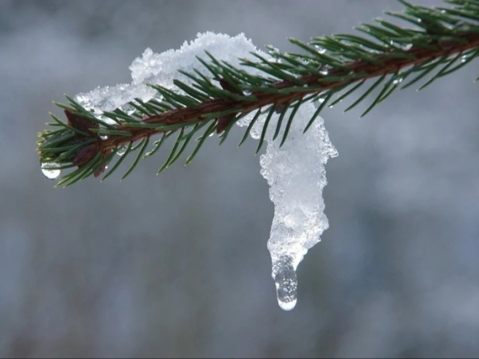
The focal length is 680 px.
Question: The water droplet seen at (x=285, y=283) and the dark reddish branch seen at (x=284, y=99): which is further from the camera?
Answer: I think the water droplet.

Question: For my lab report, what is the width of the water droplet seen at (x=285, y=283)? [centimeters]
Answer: Just about 0.6 cm.

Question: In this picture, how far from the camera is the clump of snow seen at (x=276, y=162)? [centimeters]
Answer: 17.2 cm or so.

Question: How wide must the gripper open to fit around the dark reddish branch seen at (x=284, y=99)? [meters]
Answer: It measures about 0.004 m.

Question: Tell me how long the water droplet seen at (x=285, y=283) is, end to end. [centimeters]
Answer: 1.5 cm end to end.

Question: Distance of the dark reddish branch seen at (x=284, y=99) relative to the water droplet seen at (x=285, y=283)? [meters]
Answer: Around 0.061 m.

